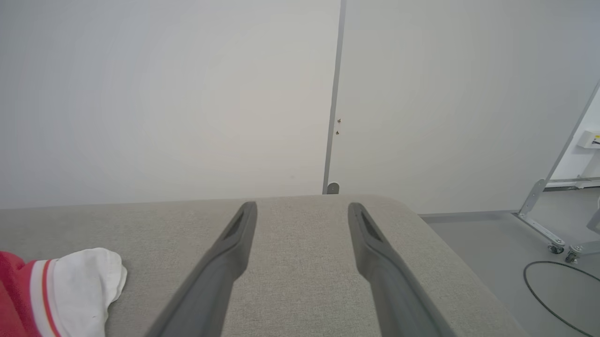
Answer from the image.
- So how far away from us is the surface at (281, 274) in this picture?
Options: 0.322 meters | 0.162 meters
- 0.322 meters
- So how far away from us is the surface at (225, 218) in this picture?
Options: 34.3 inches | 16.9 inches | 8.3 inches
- 16.9 inches
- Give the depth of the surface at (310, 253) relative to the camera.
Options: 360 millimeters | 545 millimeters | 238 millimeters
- 360 millimeters
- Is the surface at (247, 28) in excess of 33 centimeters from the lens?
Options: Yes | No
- Yes
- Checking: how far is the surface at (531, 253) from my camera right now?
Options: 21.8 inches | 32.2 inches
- 32.2 inches
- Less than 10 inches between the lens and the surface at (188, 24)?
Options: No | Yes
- No
